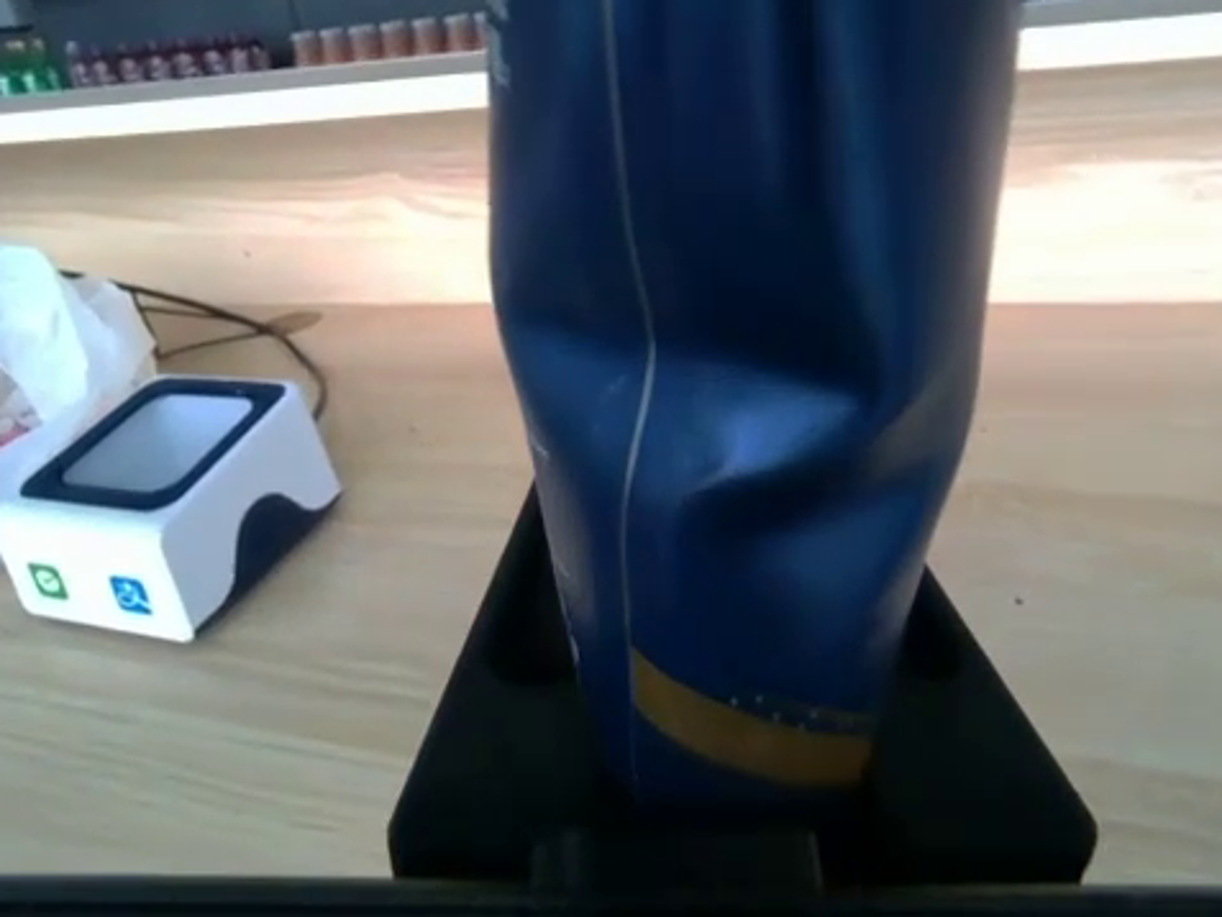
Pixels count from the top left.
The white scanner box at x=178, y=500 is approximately 14.1 cm in width.
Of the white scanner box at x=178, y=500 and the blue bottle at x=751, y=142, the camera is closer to the blue bottle.
